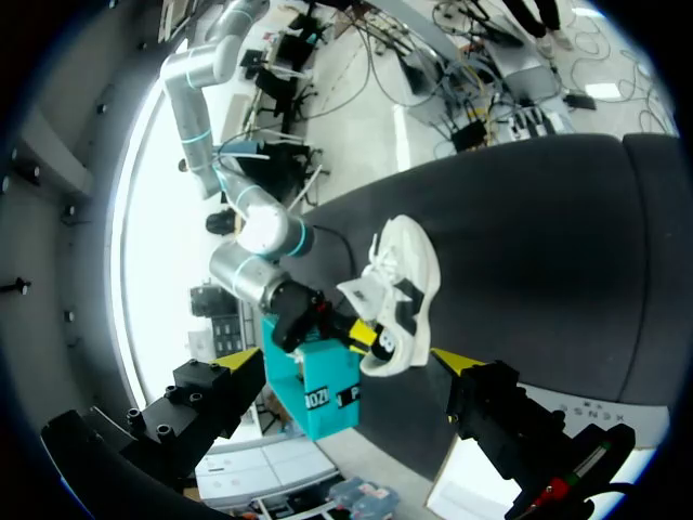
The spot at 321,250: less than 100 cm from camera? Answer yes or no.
yes

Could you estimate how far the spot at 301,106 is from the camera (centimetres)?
~292.4 cm

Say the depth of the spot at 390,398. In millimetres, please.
~472 mm

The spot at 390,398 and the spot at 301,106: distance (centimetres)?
~384.5 cm

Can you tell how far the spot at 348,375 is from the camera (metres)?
~0.547 m

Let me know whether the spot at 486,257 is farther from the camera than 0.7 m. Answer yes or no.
no

